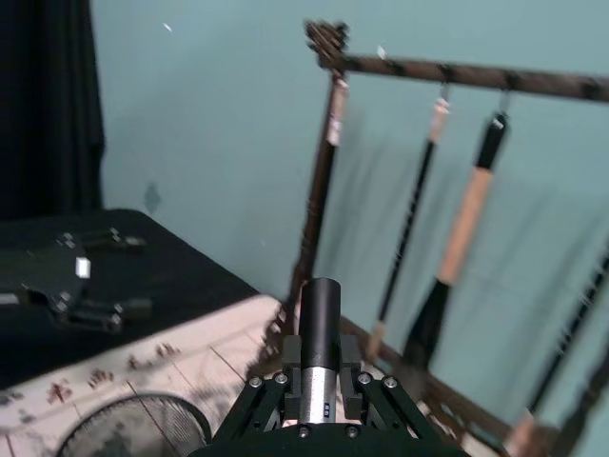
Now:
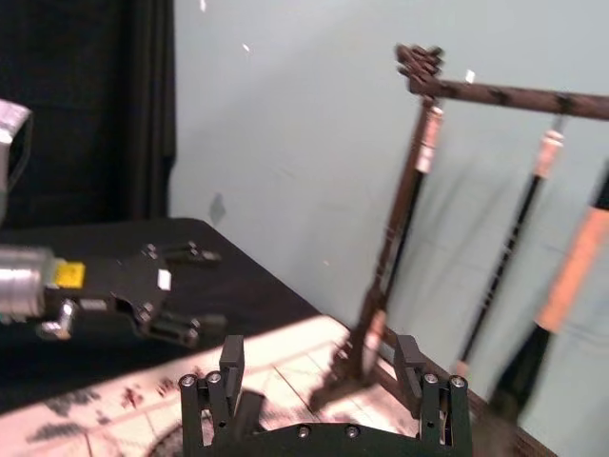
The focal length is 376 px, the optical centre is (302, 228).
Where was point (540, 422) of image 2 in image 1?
[457, 371]
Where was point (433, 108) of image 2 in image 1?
[339, 81]
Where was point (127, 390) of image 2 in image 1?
[54, 386]
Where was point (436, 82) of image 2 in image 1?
[341, 56]
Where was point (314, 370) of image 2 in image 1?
[251, 347]
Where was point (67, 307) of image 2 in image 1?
out of view
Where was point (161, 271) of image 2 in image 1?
[79, 259]
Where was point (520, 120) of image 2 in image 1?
[426, 93]
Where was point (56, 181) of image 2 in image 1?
out of view
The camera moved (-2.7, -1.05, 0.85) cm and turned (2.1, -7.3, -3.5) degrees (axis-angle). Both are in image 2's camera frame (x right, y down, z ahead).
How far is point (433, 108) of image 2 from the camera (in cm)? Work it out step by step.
Same point in image 1: (339, 81)
Lens distortion: small
With the camera's turn undone = (339, 81) rotated by (-2.1, 7.3, 3.5) degrees = (396, 98)
Shift in x = 396 − 433 = -37 px
Pixels from centre = 396 − 302 = 94 px
Depth = (focal length × move right − pixels from centre × move ahead) / shift = (376 × (-2.7) − 94 × 0.85) / (-37) = (-1015.2 − 79.9) / (-37) = -1095.1 / (-37) = 29.6 cm
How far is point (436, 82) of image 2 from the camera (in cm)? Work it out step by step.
Same point in image 1: (341, 56)
Lens distortion: small
With the camera's turn undone = (341, 56) rotated by (-2.1, 7.3, 3.5) degrees = (399, 73)
Shift in x = 399 − 436 = -37 px
Pixels from centre = 399 − 302 = 97 px
Depth = (focal length × move right − pixels from centre × move ahead) / shift = (376 × (-2.7) − 97 × 0.85) / (-37) = (-1015.2 − 82.45) / (-37) = -1097.65 / (-37) = 29.7 cm
